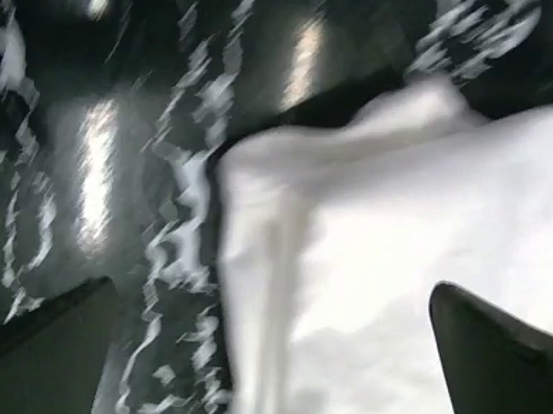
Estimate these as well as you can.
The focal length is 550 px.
How far away does point (318, 221) sit from the point where this was shot? A rough figure will do. Write numbers in words. Twenty centimetres
What's the camera depth reading for point (414, 231)? A rough figure will do. Write numbers in words. Twenty-three centimetres
Let me know how far beyond point (27, 228) point (545, 26) sits along the viewing direction. A rough figure will do. Write numbers in words. Six centimetres
Does point (70, 9) lie beyond 30 centimetres of the camera? (yes/no) No
Distance between point (545, 26) and point (414, 231) please
A rough figure will do. Write numbers in words. Eleven centimetres
What depth would a depth sensor at the camera report for point (56, 98)? A rough figure will do. Write numbers in words. Seventeen centimetres
What's the camera's distance to point (90, 403)? A rough figure will do. Write numbers in words. Twelve centimetres
Straight-line distance, point (56, 98) to point (27, 228)? A rough figure will do. Write numbers in words. Five centimetres
